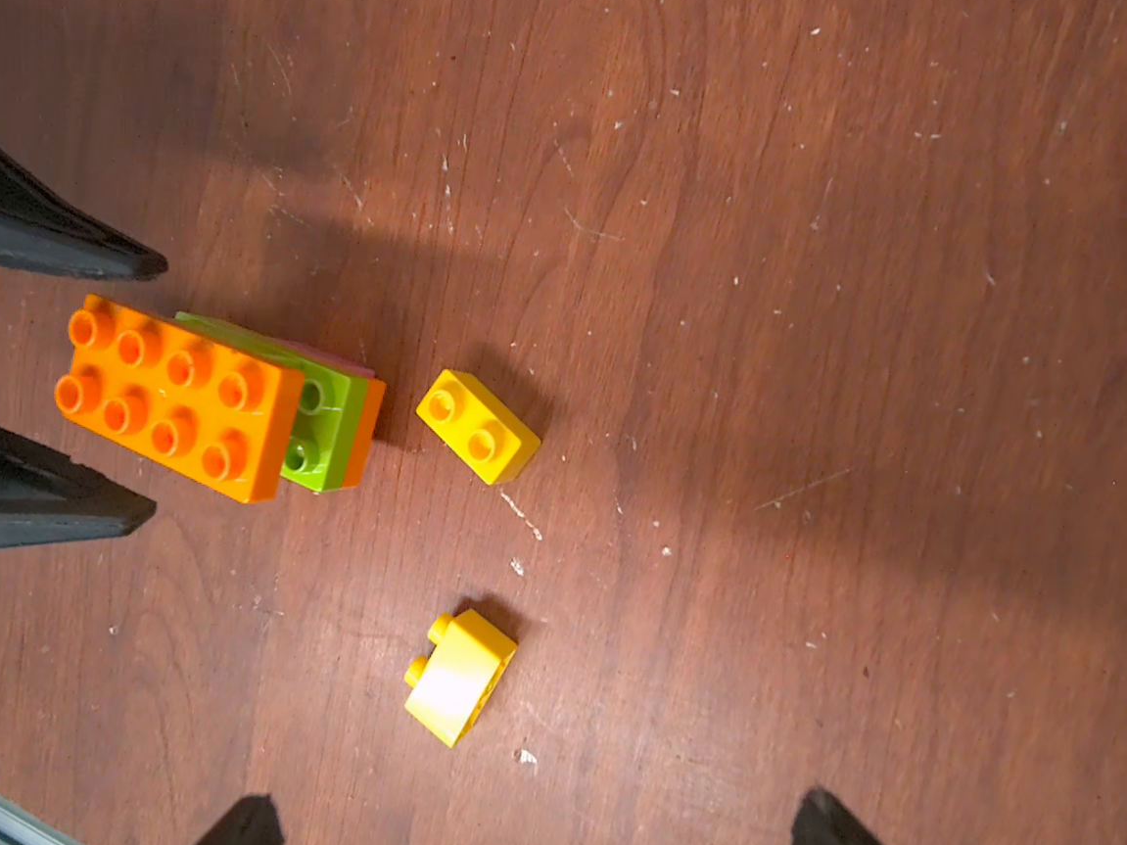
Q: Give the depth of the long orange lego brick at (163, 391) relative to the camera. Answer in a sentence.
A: From where the picture was taken, the long orange lego brick at (163, 391) is about 16.8 centimetres away.
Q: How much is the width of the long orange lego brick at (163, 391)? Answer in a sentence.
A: The long orange lego brick at (163, 391) is roughly 3.2 centimetres across.
